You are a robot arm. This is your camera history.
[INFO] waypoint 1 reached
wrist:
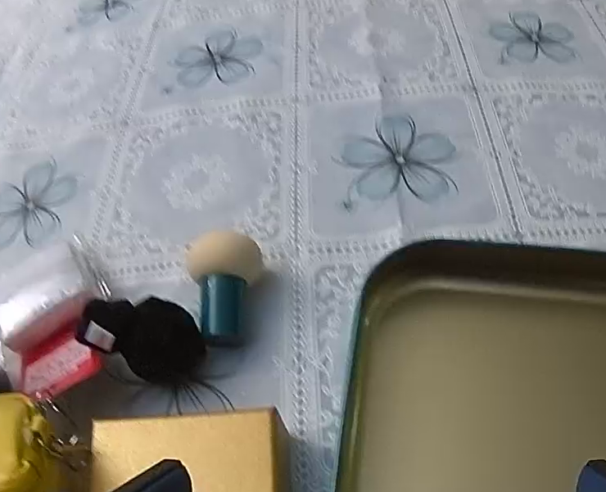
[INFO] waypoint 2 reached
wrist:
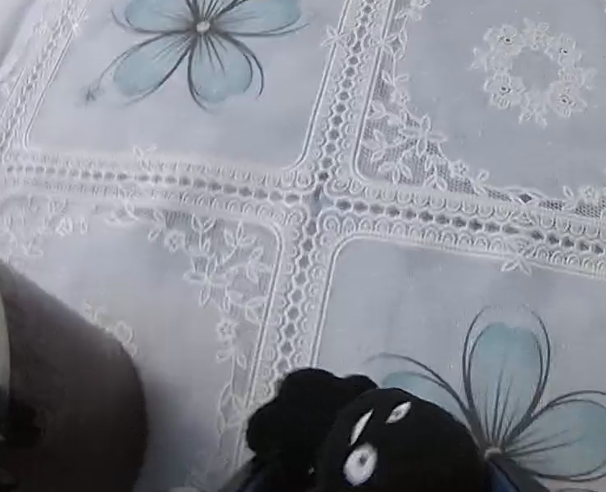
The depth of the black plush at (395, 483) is 4.5 inches.
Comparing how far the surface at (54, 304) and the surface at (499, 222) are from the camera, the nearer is the surface at (54, 304).
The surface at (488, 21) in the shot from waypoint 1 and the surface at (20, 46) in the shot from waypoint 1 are 17.2 inches apart.
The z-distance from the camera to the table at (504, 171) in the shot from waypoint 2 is 7.4 inches.
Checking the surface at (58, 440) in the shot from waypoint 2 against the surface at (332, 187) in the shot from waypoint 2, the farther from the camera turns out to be the surface at (332, 187) in the shot from waypoint 2.
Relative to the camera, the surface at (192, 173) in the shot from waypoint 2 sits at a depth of 7.8 inches.
